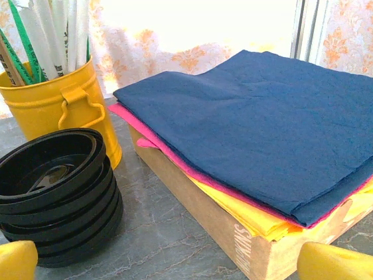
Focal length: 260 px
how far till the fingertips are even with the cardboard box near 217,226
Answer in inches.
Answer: 2.8 inches
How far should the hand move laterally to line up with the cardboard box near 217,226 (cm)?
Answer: 3.4 centimetres to the right
